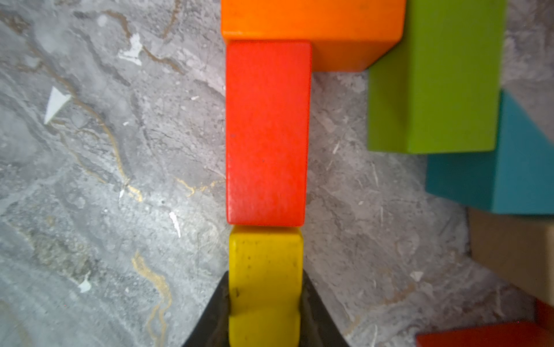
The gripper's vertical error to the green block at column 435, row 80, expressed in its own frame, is 84mm up.
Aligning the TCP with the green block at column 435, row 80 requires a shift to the right.
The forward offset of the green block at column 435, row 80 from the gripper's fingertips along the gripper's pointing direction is 7mm.
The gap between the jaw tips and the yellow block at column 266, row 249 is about 33mm.
